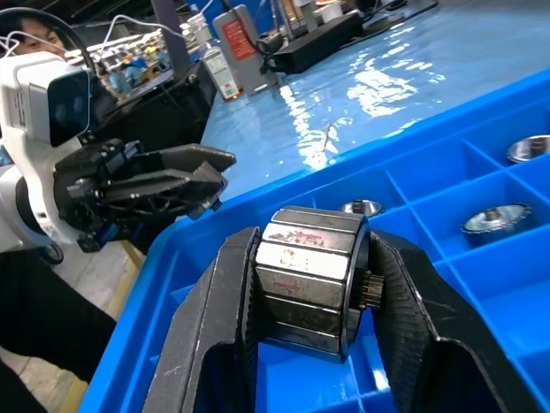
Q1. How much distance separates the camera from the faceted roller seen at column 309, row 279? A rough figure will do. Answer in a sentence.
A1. The estimated depth of the faceted roller seen at column 309, row 279 from the camera is 3in.

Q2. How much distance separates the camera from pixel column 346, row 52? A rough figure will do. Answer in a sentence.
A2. The estimated depth of pixel column 346, row 52 from the camera is 30in.

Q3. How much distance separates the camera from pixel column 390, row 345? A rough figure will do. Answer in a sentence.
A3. The estimated depth of pixel column 390, row 345 from the camera is 3in.

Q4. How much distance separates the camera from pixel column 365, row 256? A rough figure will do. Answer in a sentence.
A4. The estimated depth of pixel column 365, row 256 from the camera is 3in.

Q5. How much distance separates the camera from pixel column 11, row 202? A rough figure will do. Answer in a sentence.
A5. The estimated depth of pixel column 11, row 202 from the camera is 9in.

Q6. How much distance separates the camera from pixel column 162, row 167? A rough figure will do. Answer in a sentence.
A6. The estimated depth of pixel column 162, row 167 from the camera is 10in.

